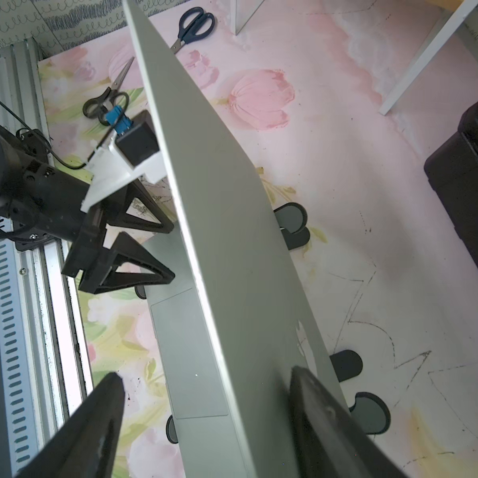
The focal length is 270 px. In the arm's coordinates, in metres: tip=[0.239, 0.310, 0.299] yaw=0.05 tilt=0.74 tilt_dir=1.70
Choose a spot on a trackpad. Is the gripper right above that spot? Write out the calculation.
Trackpad: pixel (193, 381)
Spot straight below the gripper: (219, 332)
Gap right in the picture ≈ -0.032 m
Gap up in the picture ≈ -0.050 m
Picture right, in the arm's axes = (cos(yaw), sin(yaw)) = (cos(0.05), sin(0.05)) = (0.999, 0.050)
Picture up, in the arm's axes = (-sin(yaw), cos(yaw)) = (-0.050, 0.999)
Move = gap right * picture right + gap up * picture up = -0.032 * (0.999, 0.050) + (-0.050) * (-0.050, 0.999) = (-0.029, -0.052) m
Goal = tip + move = (0.239, 0.310) + (-0.029, -0.052) = (0.210, 0.258) m
Distance to move = sqrt((-0.029)^2 + (-0.052)^2) = 0.060 m
Lined up (within 0.02 m)? 0.060 >= 0.02, so no
